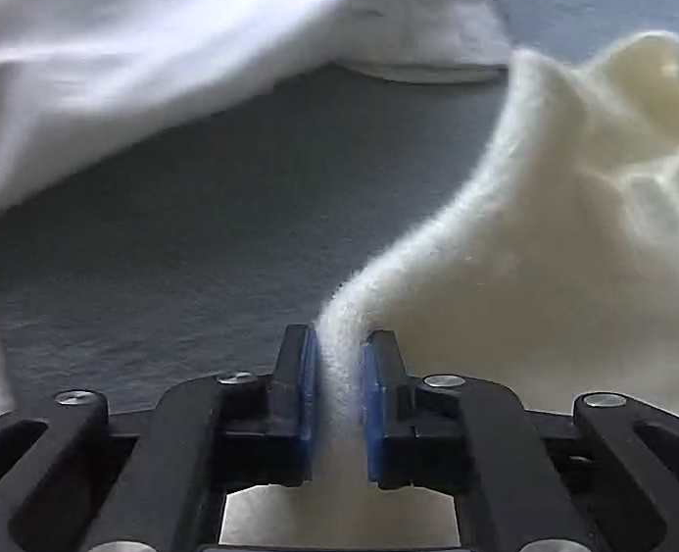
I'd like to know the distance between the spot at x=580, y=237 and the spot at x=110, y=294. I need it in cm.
It's about 12.6 centimeters.
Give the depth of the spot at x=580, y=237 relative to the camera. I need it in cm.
The spot at x=580, y=237 sits about 18.6 centimeters away.
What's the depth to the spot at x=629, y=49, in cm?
Close to 23.0 centimeters.
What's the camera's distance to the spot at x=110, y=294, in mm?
Approximately 193 millimeters.
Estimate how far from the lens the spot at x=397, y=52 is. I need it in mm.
Close to 256 millimeters.
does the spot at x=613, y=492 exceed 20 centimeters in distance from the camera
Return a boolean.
false
